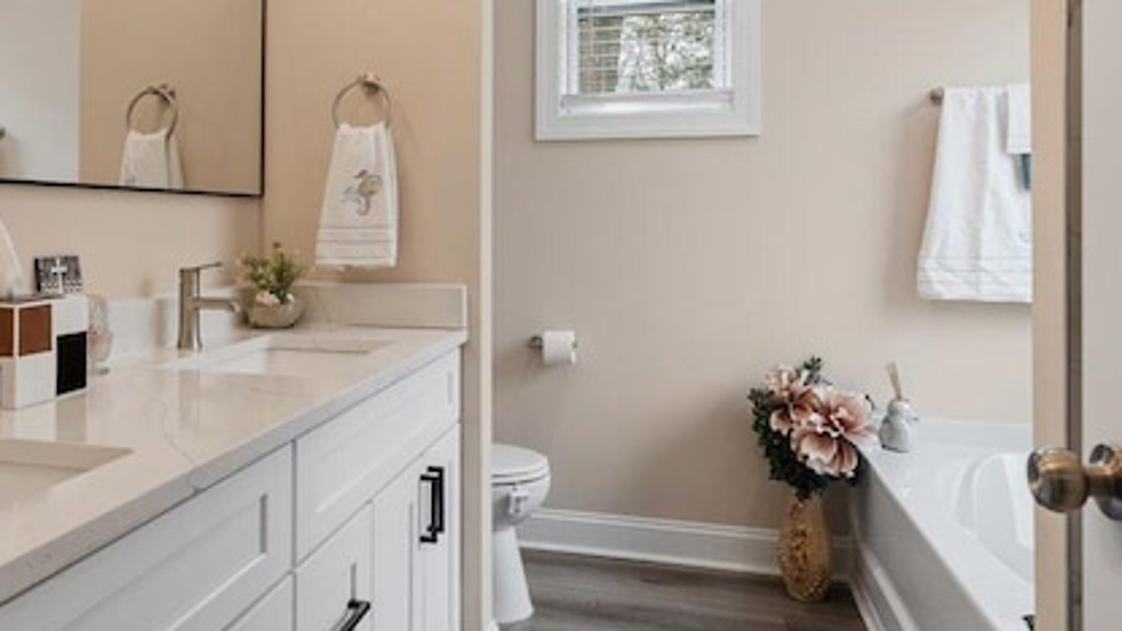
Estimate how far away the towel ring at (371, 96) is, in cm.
200.6
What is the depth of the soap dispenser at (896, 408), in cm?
235.7
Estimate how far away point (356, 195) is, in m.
1.915
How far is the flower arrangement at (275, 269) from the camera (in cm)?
191.7
